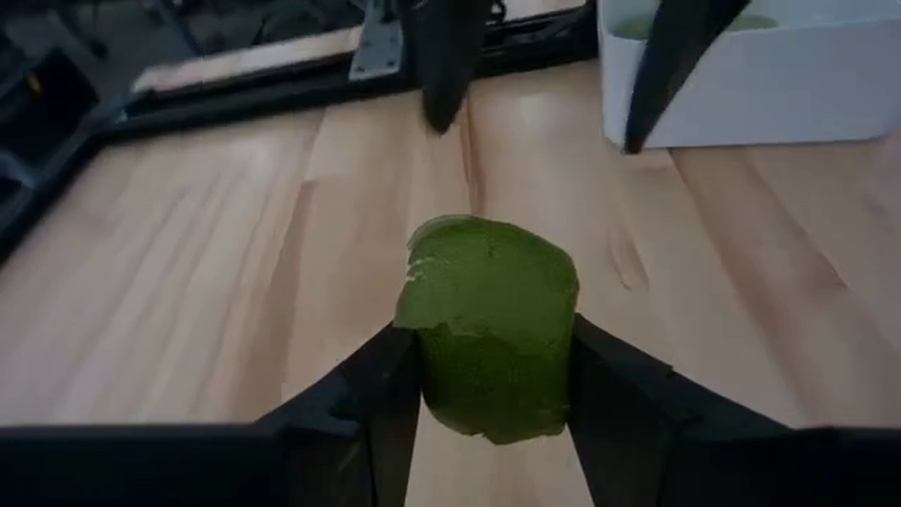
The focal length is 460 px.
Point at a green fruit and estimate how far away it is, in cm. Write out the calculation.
Location: (486, 303)
Edge pixels: (474, 433), (494, 222)
Apparent size = sqrt((494 - 474)**2 + (433 - 222)**2) = 212 px
Real size ~ 4.7 cm
Depth = focal length * real size / apparent size = 460 * 4.7 / 212 = 10.2 cm
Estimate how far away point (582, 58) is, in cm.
41.7
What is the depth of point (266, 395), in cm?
24.5
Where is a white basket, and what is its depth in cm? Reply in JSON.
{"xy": [793, 83], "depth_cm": 26.8}
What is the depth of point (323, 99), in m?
0.44
